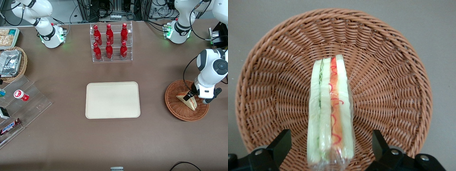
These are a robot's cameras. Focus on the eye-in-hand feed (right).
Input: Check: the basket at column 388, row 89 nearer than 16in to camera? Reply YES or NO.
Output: YES.
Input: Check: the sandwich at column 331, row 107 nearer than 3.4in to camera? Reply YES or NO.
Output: NO.
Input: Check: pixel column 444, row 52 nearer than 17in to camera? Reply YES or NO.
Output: YES.
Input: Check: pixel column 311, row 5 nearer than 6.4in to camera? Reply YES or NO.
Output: NO.
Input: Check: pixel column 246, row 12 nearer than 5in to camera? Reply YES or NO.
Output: NO.
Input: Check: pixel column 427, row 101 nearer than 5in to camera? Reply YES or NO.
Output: NO.
